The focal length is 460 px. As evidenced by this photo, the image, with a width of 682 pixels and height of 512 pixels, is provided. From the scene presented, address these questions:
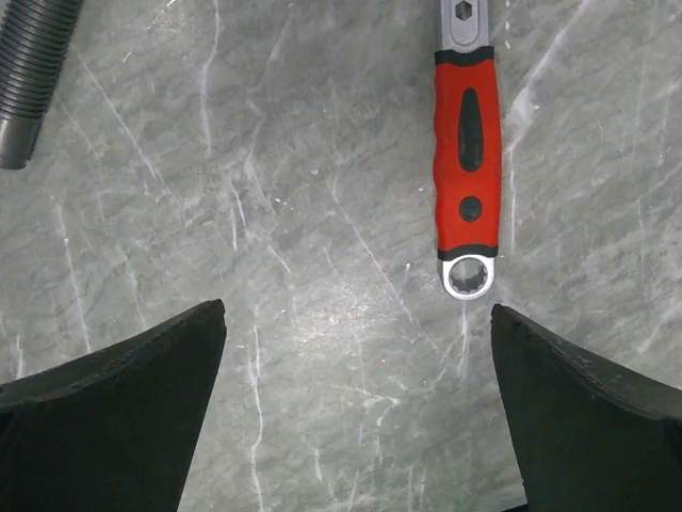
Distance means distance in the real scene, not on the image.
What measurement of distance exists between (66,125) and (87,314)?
4.42 inches

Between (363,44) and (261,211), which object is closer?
(363,44)

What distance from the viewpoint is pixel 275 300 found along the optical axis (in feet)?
0.927

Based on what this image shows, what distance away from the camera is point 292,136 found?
0.252 metres

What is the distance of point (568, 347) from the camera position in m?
0.101

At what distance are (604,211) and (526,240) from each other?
1.84 inches

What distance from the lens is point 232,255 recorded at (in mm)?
275

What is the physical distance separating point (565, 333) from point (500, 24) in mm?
183

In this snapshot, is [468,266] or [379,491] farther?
[379,491]

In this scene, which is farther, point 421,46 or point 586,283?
point 586,283

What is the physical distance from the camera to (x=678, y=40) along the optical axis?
22.3 centimetres

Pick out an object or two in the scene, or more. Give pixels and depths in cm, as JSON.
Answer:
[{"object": "grey ribbed hose", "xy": [26, 80], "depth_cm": 23.4}, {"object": "red-handled wrench", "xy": [468, 149], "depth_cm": 23.2}]

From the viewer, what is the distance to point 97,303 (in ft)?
0.955

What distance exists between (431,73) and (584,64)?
0.264 feet

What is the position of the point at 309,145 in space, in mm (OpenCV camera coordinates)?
(-16, -60, 253)

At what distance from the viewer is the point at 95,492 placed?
0.084m

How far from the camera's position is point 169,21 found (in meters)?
0.239

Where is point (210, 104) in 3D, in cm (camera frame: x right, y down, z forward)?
(-6.9, -8.1, 25.0)
